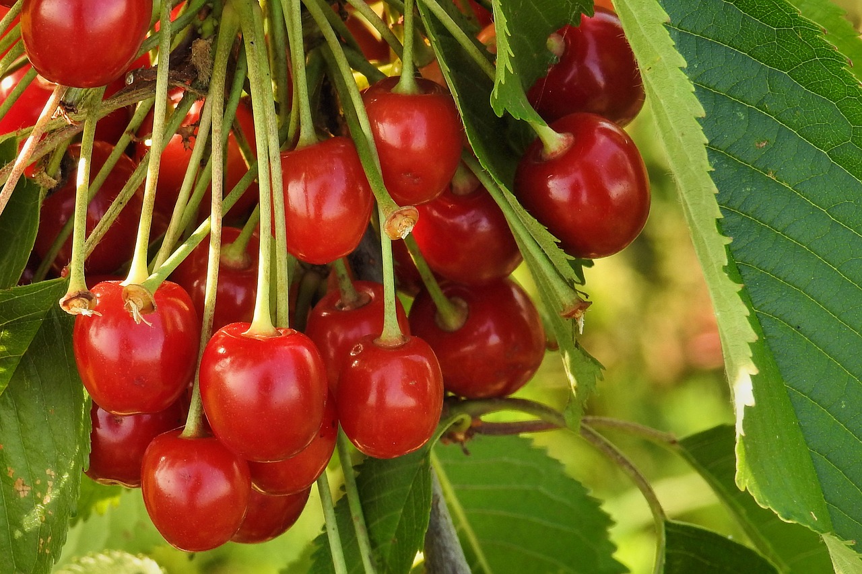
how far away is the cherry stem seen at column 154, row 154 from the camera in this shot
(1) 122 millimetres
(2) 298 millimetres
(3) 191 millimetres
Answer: 3
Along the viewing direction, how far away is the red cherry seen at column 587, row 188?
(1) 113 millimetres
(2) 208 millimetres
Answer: 2
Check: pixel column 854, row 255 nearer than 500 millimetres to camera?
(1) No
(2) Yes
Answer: 2
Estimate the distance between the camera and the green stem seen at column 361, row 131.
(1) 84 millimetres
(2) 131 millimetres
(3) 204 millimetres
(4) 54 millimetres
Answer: 3
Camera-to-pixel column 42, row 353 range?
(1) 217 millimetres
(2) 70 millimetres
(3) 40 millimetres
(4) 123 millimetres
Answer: 1
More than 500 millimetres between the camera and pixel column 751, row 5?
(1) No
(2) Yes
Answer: 1
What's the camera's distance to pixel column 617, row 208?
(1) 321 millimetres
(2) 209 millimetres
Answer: 2
